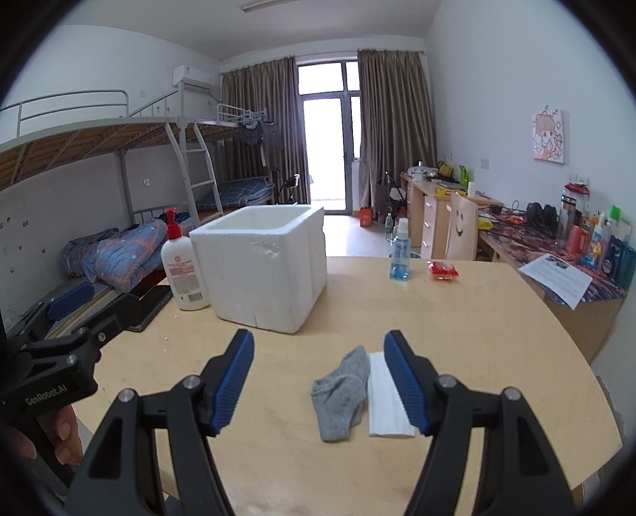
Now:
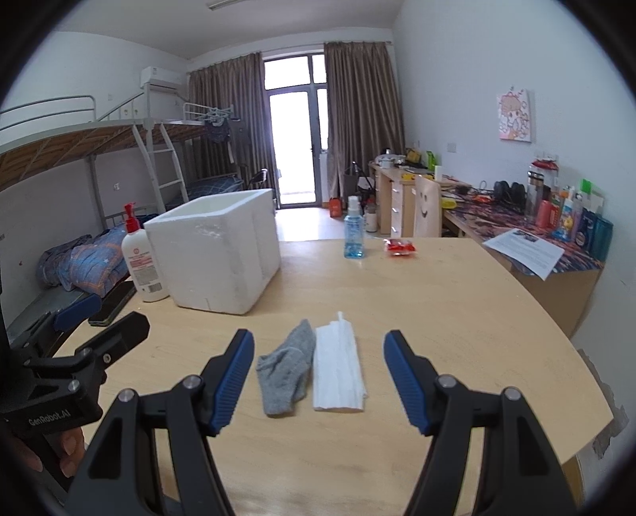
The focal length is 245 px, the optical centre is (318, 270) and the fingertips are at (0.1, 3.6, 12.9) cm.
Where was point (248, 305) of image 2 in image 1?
[298, 325]
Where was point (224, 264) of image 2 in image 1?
[279, 284]
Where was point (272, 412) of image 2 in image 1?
[329, 438]
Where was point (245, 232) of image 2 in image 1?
[300, 252]
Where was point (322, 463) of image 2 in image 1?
[375, 486]
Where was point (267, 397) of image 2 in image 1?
[324, 422]
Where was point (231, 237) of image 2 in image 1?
[289, 257]
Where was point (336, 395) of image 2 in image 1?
[391, 422]
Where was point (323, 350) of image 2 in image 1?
[378, 377]
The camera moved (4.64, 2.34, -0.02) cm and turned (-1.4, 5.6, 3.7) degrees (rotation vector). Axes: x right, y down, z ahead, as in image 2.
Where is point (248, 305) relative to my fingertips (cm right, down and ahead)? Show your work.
Match in image 1: (298, 325)
Lens distortion: too large to triangulate
Estimated depth ≈ 36.2 cm
Right of the camera ≈ -10.7 cm
Down from the camera ≈ 5.4 cm
Offset = (right, down, depth) - fingertips = (-10.7, 5.4, 36.2) - (0.1, 3.6, 12.9) = (-10.8, 1.8, 23.3) cm
Would the fingertips close on that exact spot? no
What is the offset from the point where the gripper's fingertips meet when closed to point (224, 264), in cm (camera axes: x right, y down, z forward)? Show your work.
Match in image 1: (279, 284)
Lens distortion: too large to triangulate
Estimated depth ≈ 31.9 cm
Right of the camera ≈ -12.9 cm
Down from the camera ≈ -0.9 cm
Offset = (right, down, depth) - fingertips = (-12.9, -0.9, 31.9) - (0.1, 3.6, 12.9) = (-13.0, -4.5, 19.0) cm
Would the fingertips close on that exact spot? no
